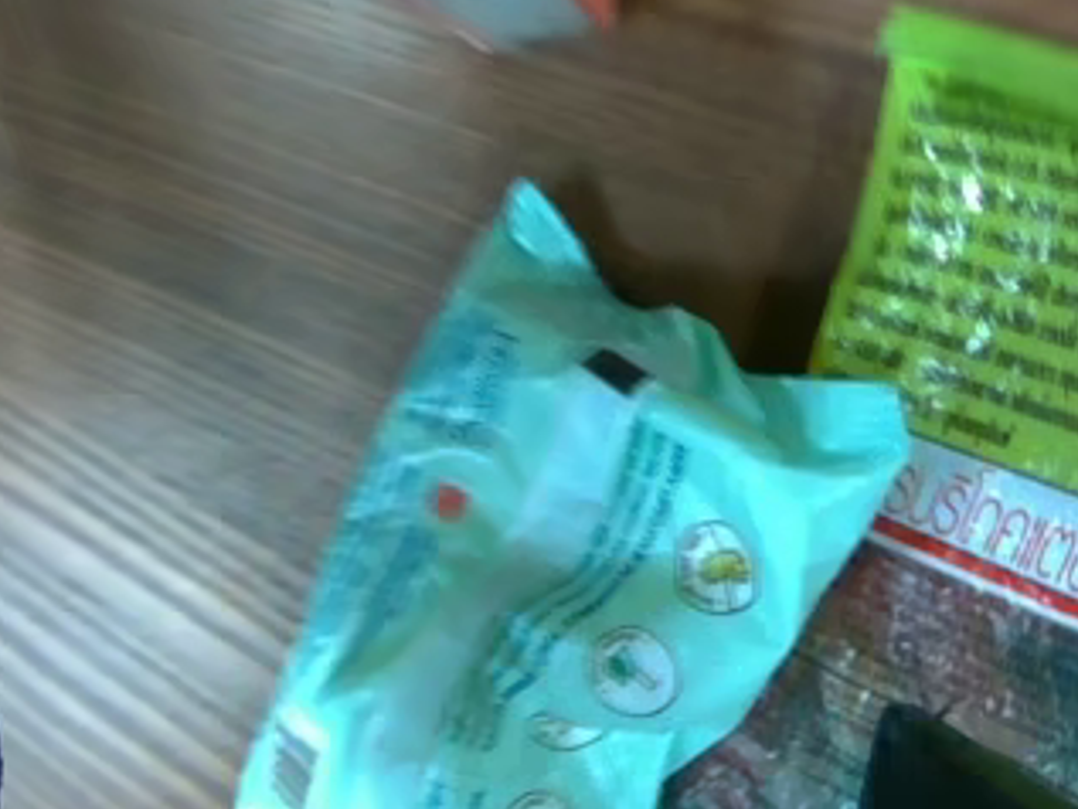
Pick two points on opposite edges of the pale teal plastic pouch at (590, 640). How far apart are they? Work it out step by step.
Real size ≈ 6.9 cm
Opposite edges: (347, 504), (735, 722)
Size in pixels = √((735 − 347)² + (722 − 504)²) = 445 px
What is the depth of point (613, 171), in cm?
18.6
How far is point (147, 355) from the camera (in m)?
0.227
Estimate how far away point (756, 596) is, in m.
0.144
